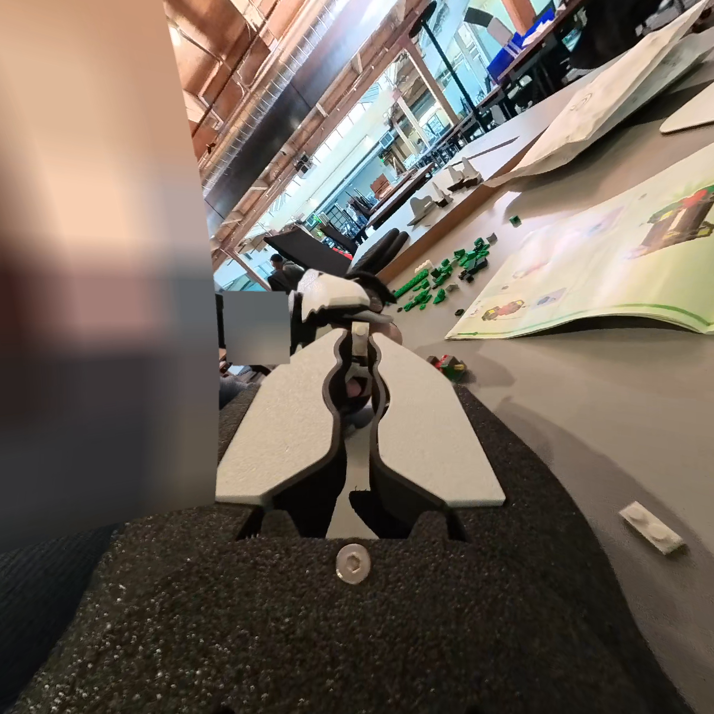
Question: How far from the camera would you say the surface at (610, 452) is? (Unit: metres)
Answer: Approx. 0.137 m

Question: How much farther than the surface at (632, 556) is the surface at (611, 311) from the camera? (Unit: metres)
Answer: Approx. 0.061 m

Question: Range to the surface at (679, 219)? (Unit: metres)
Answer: Approx. 0.183 m

